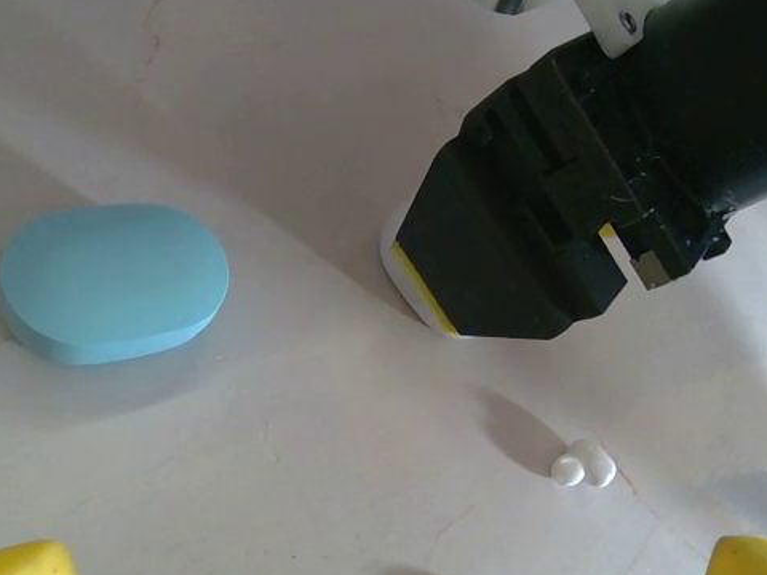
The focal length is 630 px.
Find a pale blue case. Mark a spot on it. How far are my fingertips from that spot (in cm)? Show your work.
Where the fingertips would meet: pixel (390, 571), depth ≈ 9.4 cm
Pale blue case: pixel (107, 283), depth ≈ 16.5 cm
Ahead = object depth − fingertip depth = 16.5 − 9.4 = 7.1 cm
Right of the fingertips ≈ -7.3 cm
Down from the fingertips ≈ -4.9 cm
Straight-line distance = √(ahead² + right² + down²) = √(7.1² + (-7.3)² + (-4.9)²) = 11.3 cm
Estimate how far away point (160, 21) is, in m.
0.233
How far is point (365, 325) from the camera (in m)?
0.233
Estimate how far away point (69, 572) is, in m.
0.094
